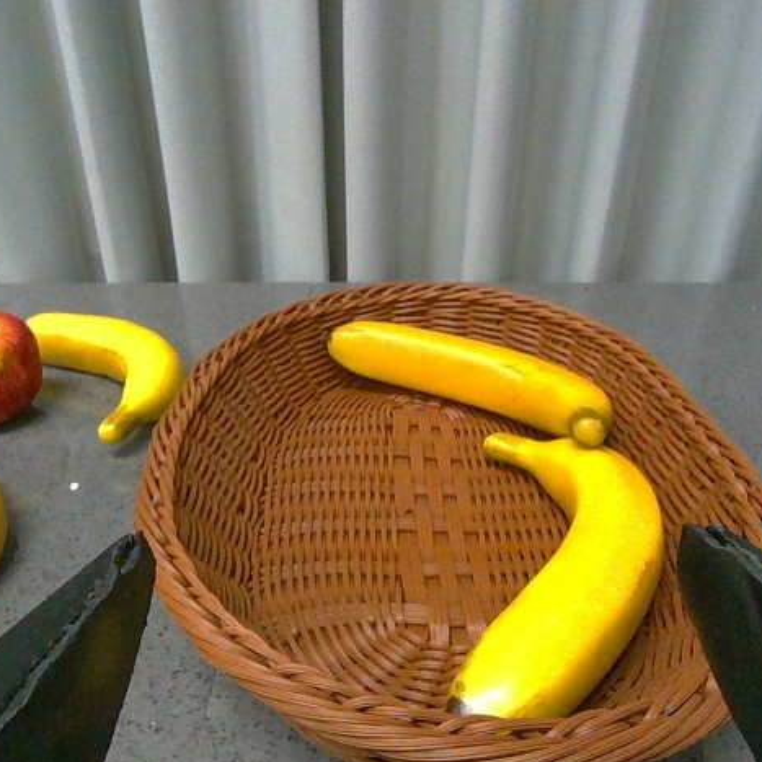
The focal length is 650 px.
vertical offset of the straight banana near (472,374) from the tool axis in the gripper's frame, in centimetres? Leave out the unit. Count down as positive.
11.0

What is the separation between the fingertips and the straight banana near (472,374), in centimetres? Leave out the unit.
29.4

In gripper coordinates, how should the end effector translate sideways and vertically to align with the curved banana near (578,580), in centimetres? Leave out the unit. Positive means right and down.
[7.9, 10.9]

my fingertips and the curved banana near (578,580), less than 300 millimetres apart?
Yes.

